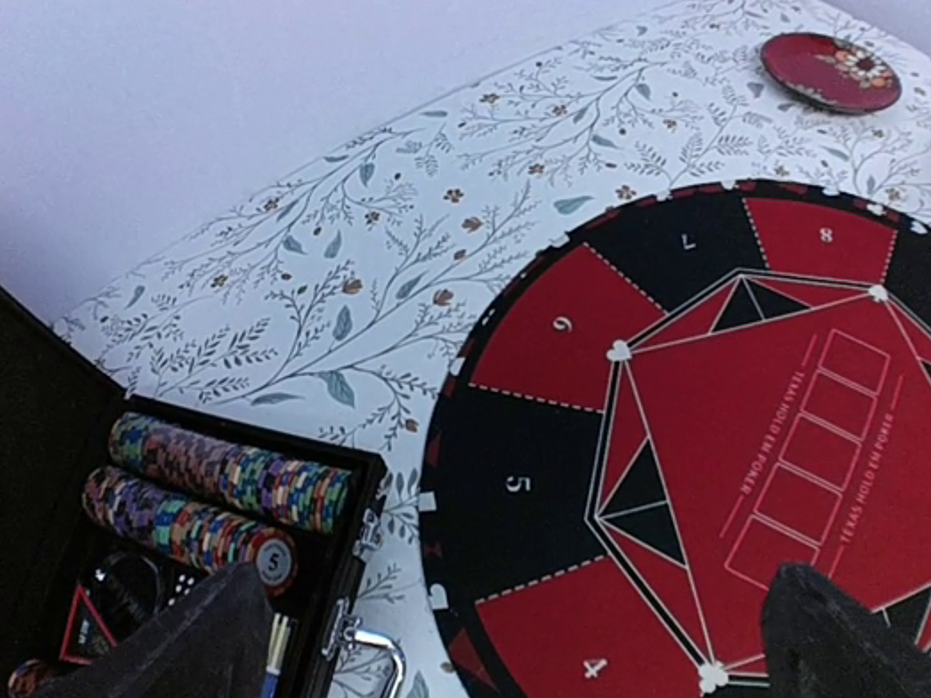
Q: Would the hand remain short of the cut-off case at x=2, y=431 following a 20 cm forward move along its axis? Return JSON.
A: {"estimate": false}
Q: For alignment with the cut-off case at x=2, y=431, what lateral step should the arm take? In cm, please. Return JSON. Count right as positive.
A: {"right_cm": -32.6}
